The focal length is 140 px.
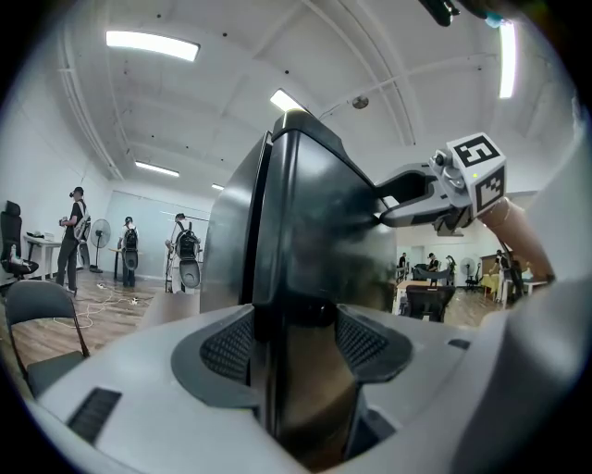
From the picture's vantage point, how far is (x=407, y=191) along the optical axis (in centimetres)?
20.5

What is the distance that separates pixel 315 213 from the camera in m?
0.11

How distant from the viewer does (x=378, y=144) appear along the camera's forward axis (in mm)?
2608

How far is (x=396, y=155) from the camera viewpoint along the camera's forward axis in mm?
2362

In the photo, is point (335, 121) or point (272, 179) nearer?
point (272, 179)

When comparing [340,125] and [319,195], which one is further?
[340,125]

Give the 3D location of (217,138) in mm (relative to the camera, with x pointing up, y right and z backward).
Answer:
(2511, -2002, -2881)

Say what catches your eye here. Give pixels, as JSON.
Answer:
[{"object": "floor", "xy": [111, 311]}, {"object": "fridge door", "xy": [314, 231]}]

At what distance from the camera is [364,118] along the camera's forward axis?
203.5cm

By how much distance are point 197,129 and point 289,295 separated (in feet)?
13.98

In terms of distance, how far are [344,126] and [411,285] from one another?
3027mm

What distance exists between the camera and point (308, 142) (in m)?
0.11

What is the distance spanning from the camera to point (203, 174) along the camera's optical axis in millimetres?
4167

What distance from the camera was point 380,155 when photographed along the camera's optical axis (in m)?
2.63

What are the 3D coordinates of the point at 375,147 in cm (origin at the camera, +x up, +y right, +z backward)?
(210.1, 187.0, -273.2)

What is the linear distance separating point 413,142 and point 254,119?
3.33 metres

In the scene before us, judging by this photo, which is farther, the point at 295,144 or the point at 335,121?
the point at 335,121

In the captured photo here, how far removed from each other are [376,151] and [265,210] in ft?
12.35
